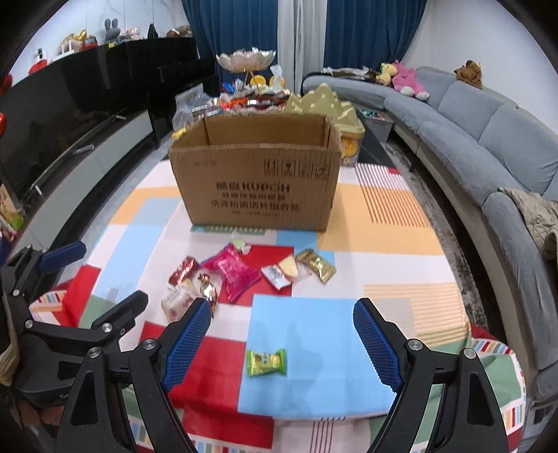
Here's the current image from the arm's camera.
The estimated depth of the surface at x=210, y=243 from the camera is 33.7 centimeters.
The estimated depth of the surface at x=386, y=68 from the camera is 165.6 centimeters.
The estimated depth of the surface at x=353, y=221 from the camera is 36.9 centimeters.
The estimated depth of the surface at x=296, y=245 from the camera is 33.3 centimeters.
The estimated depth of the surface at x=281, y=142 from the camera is 37.2 centimeters.
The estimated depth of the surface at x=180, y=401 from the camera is 17.9 centimeters.
